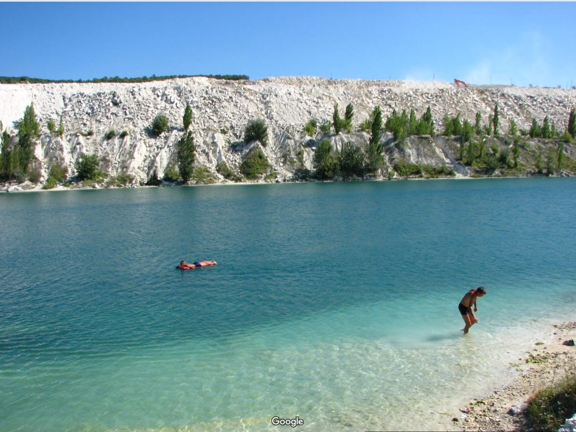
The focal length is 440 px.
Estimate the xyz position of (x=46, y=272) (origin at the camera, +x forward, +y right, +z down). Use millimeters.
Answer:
(29551, -16097, 3762)

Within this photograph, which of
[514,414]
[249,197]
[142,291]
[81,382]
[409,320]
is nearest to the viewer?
[514,414]

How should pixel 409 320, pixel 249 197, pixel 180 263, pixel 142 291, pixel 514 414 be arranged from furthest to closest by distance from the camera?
pixel 249 197, pixel 180 263, pixel 142 291, pixel 409 320, pixel 514 414

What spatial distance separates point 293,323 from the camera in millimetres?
19639

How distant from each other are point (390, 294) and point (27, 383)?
16.5m

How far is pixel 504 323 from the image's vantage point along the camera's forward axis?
18833 mm

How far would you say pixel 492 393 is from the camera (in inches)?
519

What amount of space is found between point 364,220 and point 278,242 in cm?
1404

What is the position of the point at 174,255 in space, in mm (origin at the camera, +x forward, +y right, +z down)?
(33869, -8711, 3001)

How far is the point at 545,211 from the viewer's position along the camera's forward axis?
51331 millimetres

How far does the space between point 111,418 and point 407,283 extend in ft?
56.1

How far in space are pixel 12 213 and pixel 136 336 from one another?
49645 mm

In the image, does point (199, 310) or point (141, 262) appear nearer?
point (199, 310)

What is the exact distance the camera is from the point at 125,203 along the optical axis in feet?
224

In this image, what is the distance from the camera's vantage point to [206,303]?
22809 millimetres

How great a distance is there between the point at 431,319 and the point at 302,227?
25095mm

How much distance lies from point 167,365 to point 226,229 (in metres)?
28.0

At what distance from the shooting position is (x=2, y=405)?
1394cm

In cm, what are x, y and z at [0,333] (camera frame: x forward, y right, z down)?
(1968, -1280, 522)

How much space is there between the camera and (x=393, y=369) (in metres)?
15.0

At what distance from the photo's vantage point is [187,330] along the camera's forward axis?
19.2m

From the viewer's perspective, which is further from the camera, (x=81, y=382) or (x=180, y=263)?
(x=180, y=263)

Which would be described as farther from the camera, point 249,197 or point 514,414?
point 249,197
